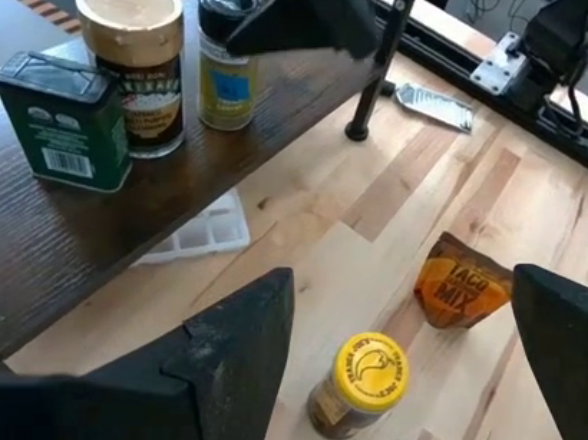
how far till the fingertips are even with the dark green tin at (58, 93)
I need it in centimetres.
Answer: About 16.9 cm.
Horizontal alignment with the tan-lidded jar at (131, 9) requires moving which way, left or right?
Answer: Left.
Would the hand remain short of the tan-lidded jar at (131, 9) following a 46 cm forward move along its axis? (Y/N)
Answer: N.
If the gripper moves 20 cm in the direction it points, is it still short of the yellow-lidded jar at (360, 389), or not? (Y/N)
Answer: N.
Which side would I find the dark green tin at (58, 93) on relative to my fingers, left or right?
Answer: Left.
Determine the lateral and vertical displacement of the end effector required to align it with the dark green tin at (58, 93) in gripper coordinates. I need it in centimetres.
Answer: Left by 17.9 cm, up by 2.7 cm.
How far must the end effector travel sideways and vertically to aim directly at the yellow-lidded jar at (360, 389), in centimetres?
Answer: Left by 0.8 cm, down by 15.1 cm.
